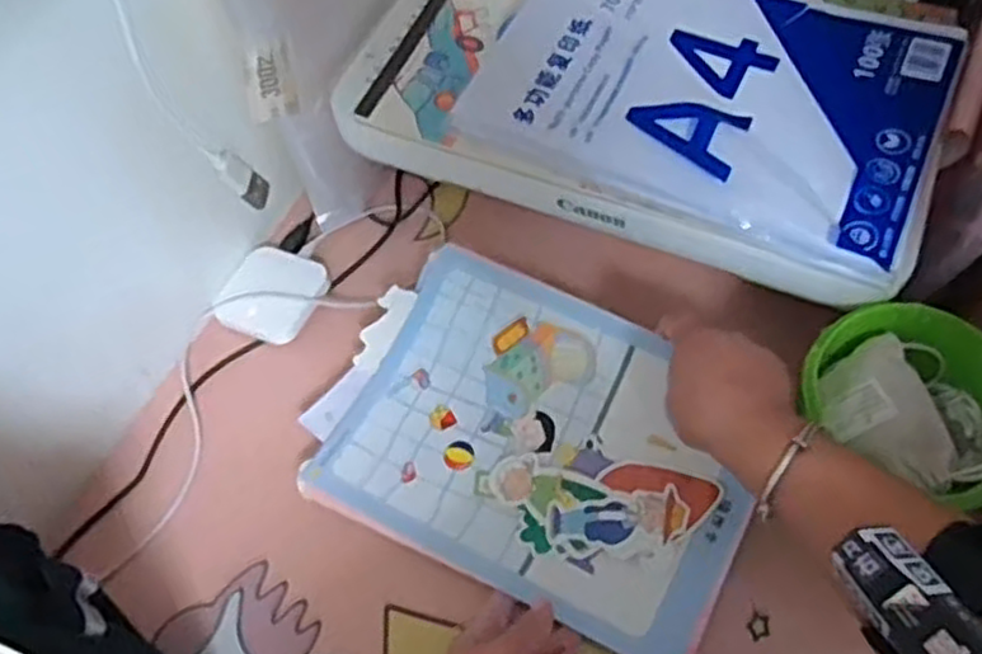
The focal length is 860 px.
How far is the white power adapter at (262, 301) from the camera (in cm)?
69.7
